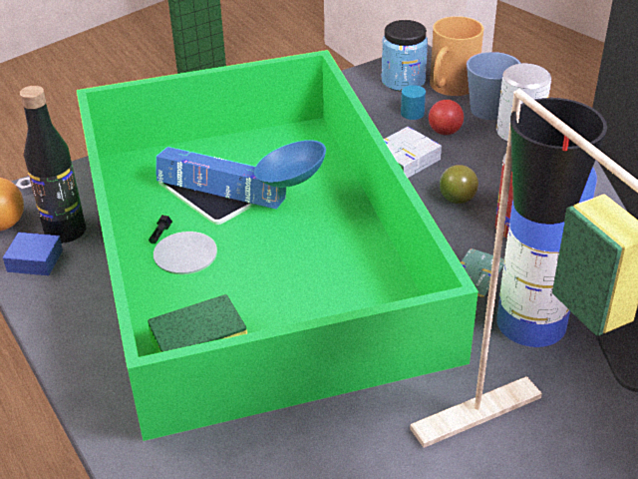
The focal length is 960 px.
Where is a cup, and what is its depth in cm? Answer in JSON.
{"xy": [484, 87], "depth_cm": 154.4}
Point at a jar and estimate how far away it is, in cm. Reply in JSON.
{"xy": [404, 54], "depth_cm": 161.4}
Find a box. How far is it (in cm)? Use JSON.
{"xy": [216, 177], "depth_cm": 140.4}
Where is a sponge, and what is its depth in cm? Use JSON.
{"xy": [598, 264], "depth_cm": 73.9}
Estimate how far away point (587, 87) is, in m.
3.403
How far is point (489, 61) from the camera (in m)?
1.600
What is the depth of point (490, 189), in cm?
144.3
